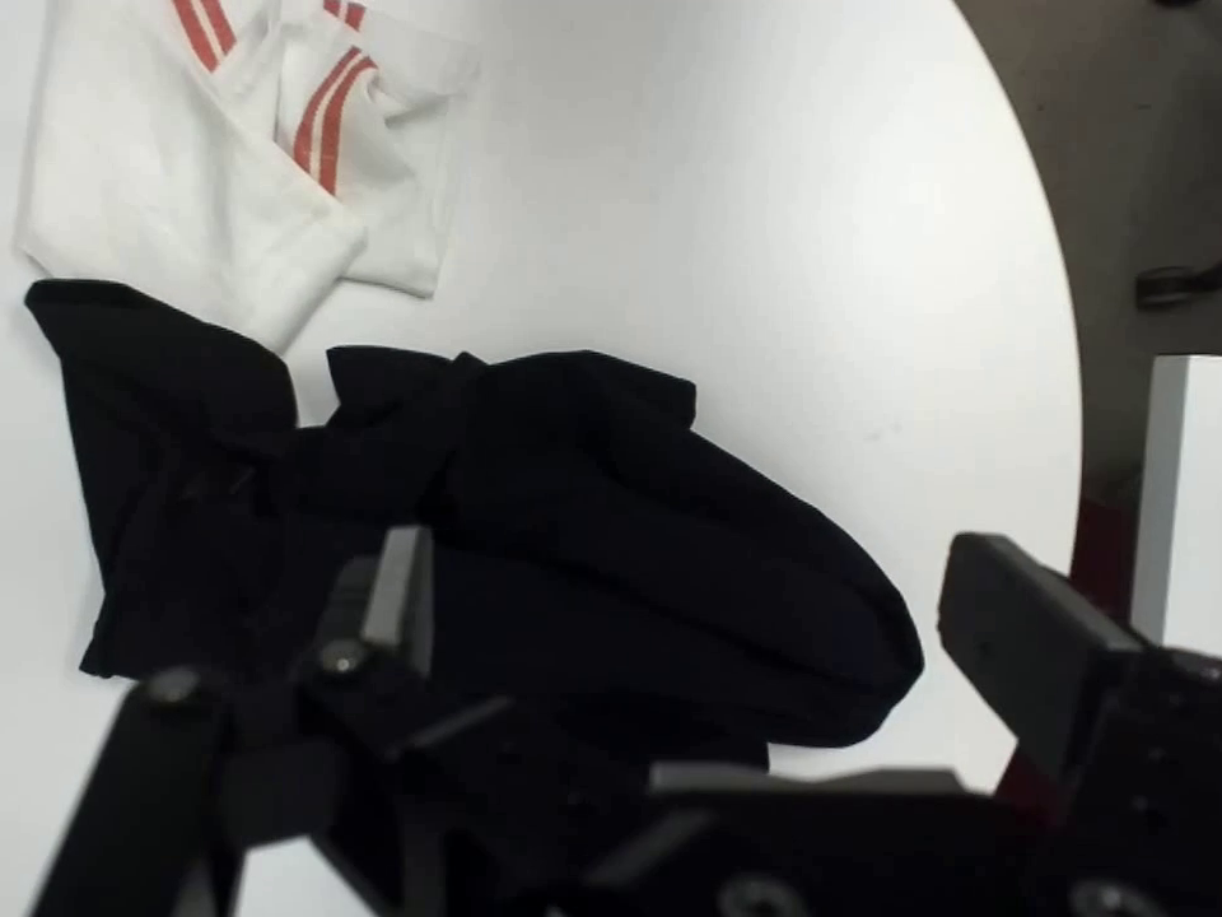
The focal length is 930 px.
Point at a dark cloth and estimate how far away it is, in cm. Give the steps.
Pixel: (662, 603)
Endpoints: (80, 472), (902, 600)
Apparent size = sqrt((902 - 80)^2 + (600 - 472)^2) = 832 px
Physical size ≈ 46.0 cm
Depth = focal length * physical size / apparent size = 930 * 46.0 / 832 = 51.4 cm
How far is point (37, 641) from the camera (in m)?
0.517
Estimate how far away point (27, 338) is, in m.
0.508
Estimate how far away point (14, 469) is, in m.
0.511
